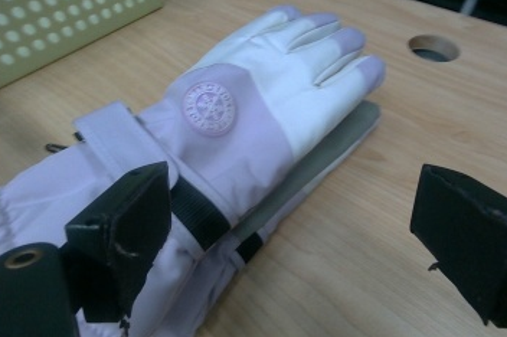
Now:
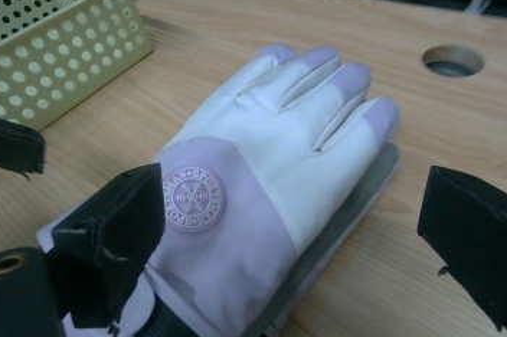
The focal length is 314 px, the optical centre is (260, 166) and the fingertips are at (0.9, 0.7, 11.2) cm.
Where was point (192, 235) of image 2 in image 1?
[208, 138]
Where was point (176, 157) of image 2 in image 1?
[197, 78]
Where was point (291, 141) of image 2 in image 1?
[296, 76]
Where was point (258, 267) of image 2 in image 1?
[261, 166]
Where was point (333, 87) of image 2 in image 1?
[334, 41]
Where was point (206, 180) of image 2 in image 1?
[223, 96]
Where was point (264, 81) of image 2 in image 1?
[275, 29]
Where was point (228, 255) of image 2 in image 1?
[237, 155]
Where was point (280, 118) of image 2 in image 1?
[287, 57]
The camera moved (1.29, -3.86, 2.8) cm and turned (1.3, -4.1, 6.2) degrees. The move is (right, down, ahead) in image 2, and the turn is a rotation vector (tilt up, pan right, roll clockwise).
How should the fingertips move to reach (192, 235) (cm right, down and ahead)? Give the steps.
In image 1: (208, 138)
Lens distortion: small
With the camera's turn undone = (208, 138) rotated by (-1.3, 4.1, -6.2) degrees = (229, 150)
Shift in y = 150 - 235 = -85 px
Pixels from centre = 150 - 166 = -16 px
Depth = (focal length × move down - pixels from centre × move ahead) / shift = (314 × (-3.86) - (-16) × 2.8) / (-85) = (-1212.04 - (-44.8)) / (-85) = -1167.24 / (-85) = 13.7 cm
Right of the camera = (x - centre x) × depth / focal length = (192 - 260) × 13.7 / 314 = -3.0 cm
Down from the camera = (y - centre y) × depth / focal length = (235 - 166) × 13.7 / 314 = 3.0 cm
From the fingertips = (right, down, depth) - fingertips = (-3.0, 3.0, 13.7) - (0.9, 0.7, 11.2) = (-3.9, 2.3, 2.5) cm
Would the fingertips close on that exact spot? no
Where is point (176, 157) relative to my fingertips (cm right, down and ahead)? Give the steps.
In image 1: (197, 78)
Lens distortion: small
With the camera's turn undone = (197, 78) rotated by (-1.3, 4.1, -6.2) degrees = (212, 93)
Shift in y = 93 - 157 = -64 px
Pixels from centre = 93 - 166 = -73 px
Depth = (focal length × move down - pixels from centre × move ahead) / shift = (314 × (-3.86) - (-73) × 2.8) / (-64) = (-1212.04 - (-204.4)) / (-64) = -1007.64 / (-64) = 15.7 cm
Right of the camera = (x - centre x) × depth / focal length = (176 - 260) × 15.7 / 314 = -4.2 cm
Down from the camera = (y - centre y) × depth / focal length = (157 - 166) × 15.7 / 314 = -0.4 cm
From the fingertips = (right, down, depth) - fingertips = (-4.2, -0.4, 15.7) - (0.9, 0.7, 11.2) = (-5.1, -1.1, 4.5) cm
Would the fingertips close on that exact spot? no
